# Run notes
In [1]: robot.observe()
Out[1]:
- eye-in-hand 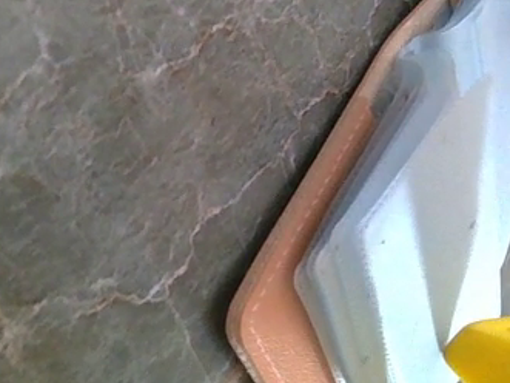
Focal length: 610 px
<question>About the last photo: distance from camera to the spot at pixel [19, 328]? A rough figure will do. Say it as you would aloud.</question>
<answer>Seven centimetres.</answer>
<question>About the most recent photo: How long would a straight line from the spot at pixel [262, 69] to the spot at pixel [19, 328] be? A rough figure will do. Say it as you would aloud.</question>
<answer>Six centimetres.</answer>
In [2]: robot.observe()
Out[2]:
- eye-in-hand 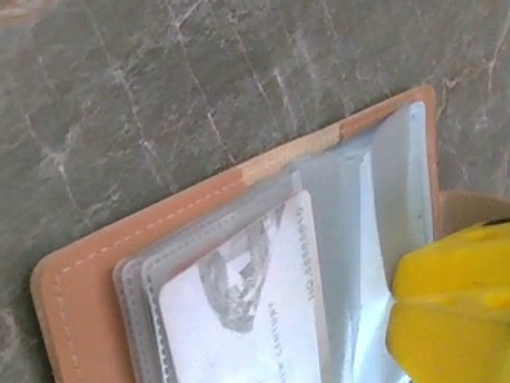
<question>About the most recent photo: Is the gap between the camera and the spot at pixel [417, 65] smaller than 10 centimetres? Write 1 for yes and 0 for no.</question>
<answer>0</answer>
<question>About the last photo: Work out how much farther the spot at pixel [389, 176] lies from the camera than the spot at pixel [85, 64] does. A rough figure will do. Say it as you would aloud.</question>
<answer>Eight centimetres.</answer>
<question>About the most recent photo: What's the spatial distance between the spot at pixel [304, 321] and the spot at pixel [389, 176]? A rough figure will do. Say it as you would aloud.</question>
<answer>Six centimetres.</answer>
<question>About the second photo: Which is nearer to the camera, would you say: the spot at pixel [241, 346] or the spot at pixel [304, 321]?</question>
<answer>The spot at pixel [241, 346].</answer>
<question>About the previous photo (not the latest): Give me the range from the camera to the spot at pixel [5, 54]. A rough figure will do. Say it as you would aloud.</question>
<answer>Seven centimetres.</answer>
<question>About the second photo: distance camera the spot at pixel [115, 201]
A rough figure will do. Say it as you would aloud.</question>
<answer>Twelve centimetres.</answer>
